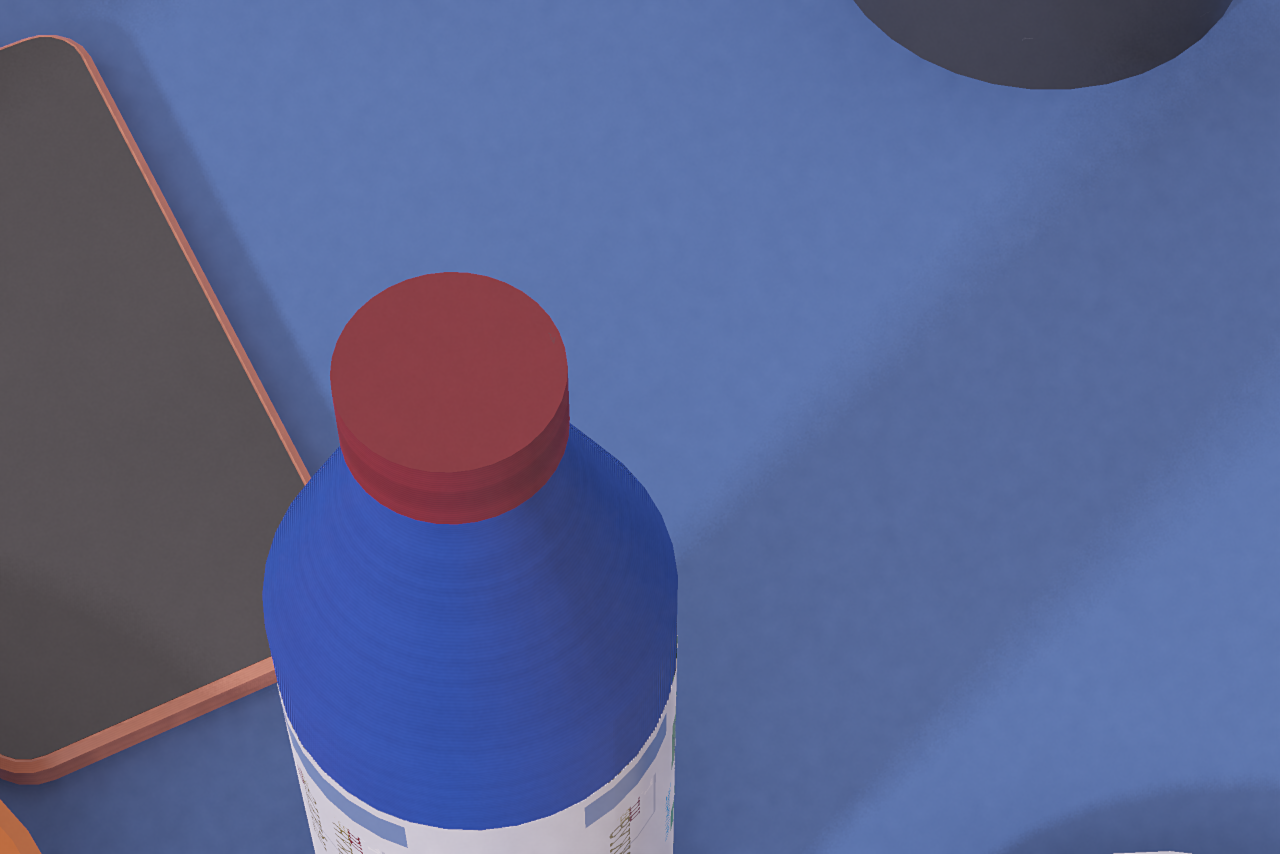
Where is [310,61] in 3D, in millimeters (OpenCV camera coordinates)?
(-70, -77, 649)

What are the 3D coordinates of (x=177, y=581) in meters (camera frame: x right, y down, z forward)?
(-0.087, 0.029, 0.575)

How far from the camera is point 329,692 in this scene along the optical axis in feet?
1.381

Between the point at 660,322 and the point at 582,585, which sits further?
the point at 660,322

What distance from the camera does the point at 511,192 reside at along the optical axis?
0.632 meters

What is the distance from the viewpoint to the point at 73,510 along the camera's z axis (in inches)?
22.95

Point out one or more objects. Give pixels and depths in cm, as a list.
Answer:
- bottle (472, 598): 40.3 cm

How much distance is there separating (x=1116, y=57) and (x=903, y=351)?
0.270 ft

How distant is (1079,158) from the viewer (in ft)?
2.087

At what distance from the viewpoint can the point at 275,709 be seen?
570mm

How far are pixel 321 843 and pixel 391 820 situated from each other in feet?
0.130

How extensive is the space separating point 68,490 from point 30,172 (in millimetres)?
76

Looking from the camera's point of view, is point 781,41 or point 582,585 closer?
point 582,585

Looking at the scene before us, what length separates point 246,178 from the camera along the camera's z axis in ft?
2.079

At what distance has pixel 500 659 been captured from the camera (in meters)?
0.410

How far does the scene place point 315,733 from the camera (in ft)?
1.413

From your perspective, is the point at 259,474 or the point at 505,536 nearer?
the point at 505,536

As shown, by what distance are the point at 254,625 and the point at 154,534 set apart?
0.028 metres
